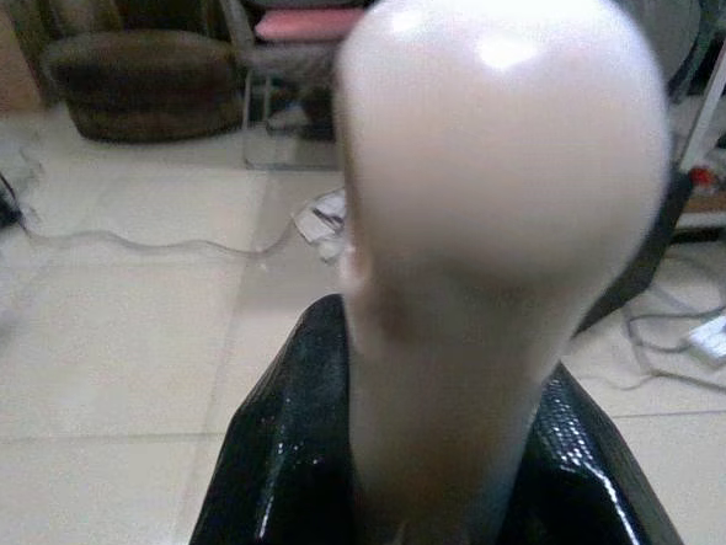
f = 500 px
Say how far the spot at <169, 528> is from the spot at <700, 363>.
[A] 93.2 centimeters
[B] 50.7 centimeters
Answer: [A] 93.2 centimeters
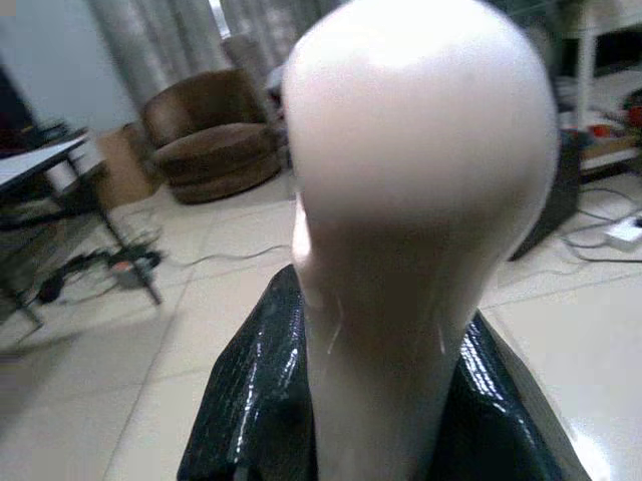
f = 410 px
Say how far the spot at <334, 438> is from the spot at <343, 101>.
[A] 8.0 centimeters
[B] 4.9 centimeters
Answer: [B] 4.9 centimeters
